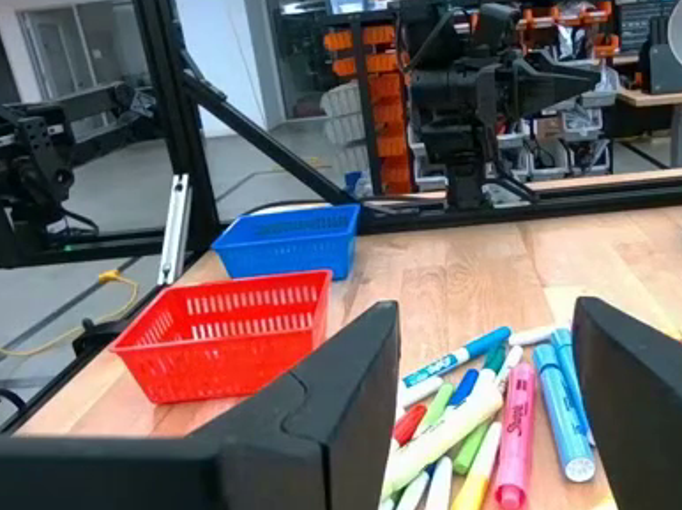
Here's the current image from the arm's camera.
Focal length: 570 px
### True or false: from the camera, it is false that the red cap at (407,431) is right of the pink highlighter at (513,477)?
true

### To crop this photo so the red cap at (407,431) stays in but the pink highlighter at (513,477) is cut off, which side should I trim from, right or left?
right

